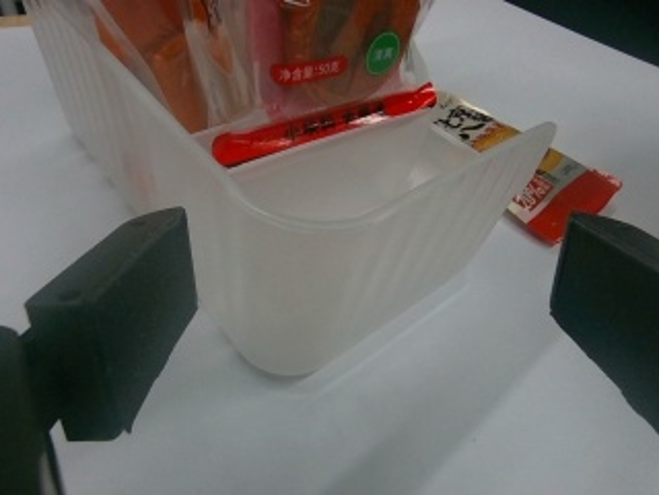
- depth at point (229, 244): 12.4 cm
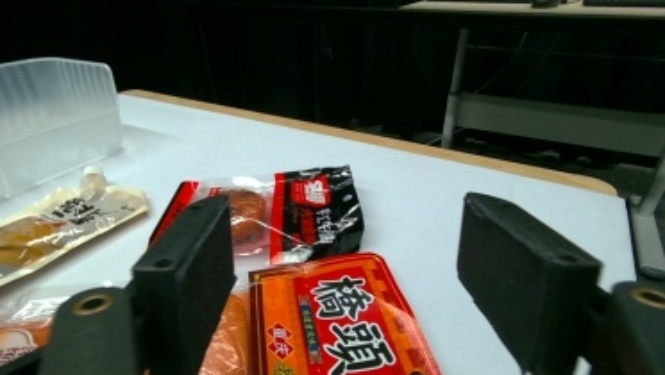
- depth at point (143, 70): 149.6 cm
